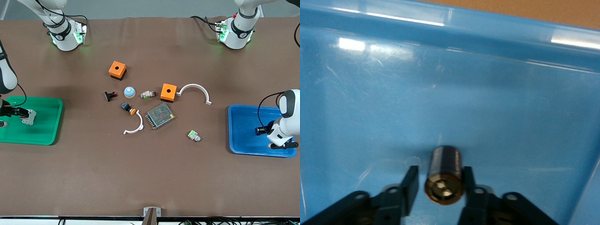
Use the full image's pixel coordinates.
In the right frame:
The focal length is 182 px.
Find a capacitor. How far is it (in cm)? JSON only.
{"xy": [445, 175], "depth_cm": 13.1}
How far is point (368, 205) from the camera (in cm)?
10.9
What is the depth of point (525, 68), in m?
0.147
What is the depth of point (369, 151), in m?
0.173
